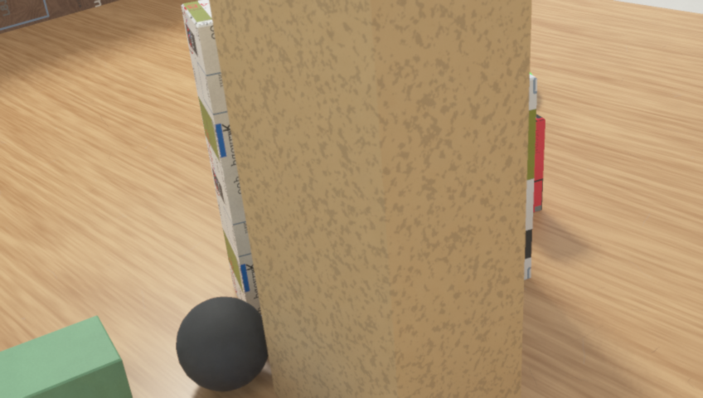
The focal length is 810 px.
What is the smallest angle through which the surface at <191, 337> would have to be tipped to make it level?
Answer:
49 degrees
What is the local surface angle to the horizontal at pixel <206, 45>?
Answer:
90 degrees
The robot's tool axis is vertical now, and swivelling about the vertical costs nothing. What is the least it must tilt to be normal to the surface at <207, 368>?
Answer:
81 degrees
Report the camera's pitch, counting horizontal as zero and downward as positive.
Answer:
29 degrees
